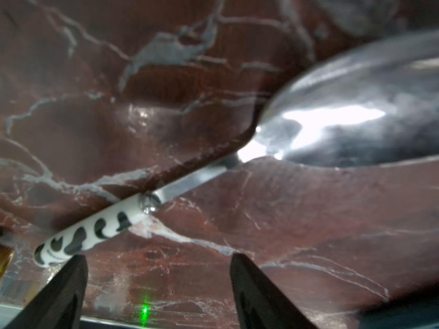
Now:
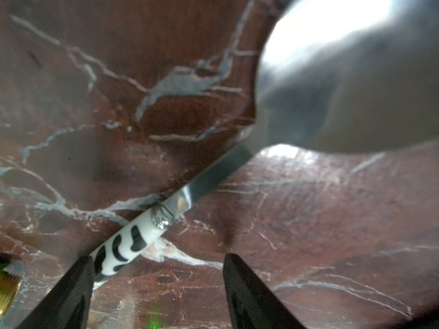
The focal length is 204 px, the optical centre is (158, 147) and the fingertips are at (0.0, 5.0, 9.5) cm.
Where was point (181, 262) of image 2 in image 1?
[168, 239]
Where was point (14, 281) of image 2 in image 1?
[6, 251]
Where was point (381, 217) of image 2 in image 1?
[364, 200]
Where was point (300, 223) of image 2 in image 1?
[284, 204]
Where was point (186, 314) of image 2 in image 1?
[174, 289]
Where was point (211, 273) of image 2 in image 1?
[197, 251]
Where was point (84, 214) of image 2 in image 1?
[72, 187]
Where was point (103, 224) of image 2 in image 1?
[90, 199]
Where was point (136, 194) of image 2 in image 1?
[122, 169]
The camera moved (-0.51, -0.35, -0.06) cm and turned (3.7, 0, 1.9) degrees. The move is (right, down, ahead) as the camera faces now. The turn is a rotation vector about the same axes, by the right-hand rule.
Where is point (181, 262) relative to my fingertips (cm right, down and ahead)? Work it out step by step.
Match in image 1: (168, 239)
Lens distortion: small
Without the rotation = (168, 239) rotated by (-3.7, 0, -1.9) degrees = (172, 255)
Parallax in x = 172 - 181 = -9 px, too small to triangulate
Estimated depth ≈ 10.9 cm
Right of the camera ≈ 1.2 cm
Down from the camera ≈ 5.8 cm
Offset = (right, down, depth) - fingertips = (1.2, 5.8, 10.9) - (0.0, 5.0, 9.5) = (1.2, 0.8, 1.4) cm
Would the fingertips close on that exact spot? maybe
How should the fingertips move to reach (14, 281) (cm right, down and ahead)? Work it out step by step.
Match in image 1: (6, 251)
Lens distortion: small
Without the rotation = (6, 251) rotated by (-3.7, 0, -1.9) degrees = (4, 273)
Parallax in x = 4 - 14 = -10 px
Pixels from centre = 4 - 158 = -154 px
Depth = (focal length · move right - pixels from centre · move ahead) / parallax = (204 · (-0.51) - (-154) · (-0.06)) / (-10) = (-104.04 - 9.24) / (-10) = -113.28 / (-10) = 11.3 cm
Right of the camera ≈ -8.0 cm
Down from the camera ≈ 7.0 cm
Offset = (right, down, depth) - fingertips = (-8.0, 7.0, 11.3) - (0.0, 5.0, 9.5) = (-8.0, 2.0, 1.8) cm
Would the fingertips close on that exact spot? no
